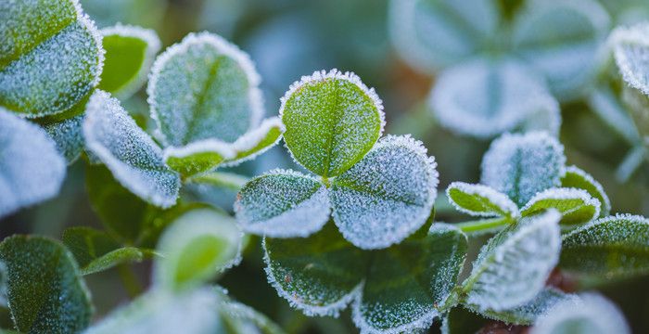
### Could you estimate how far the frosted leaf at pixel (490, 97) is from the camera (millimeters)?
Maybe 129mm.

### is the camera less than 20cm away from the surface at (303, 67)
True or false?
true

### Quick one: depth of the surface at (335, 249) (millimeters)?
Its depth is about 96mm.

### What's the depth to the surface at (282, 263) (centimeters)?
Roughly 9.2cm from the viewpoint.

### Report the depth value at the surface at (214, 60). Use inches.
Depth: 3.9in.

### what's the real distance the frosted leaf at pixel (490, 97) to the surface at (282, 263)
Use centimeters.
Just about 4.7cm.

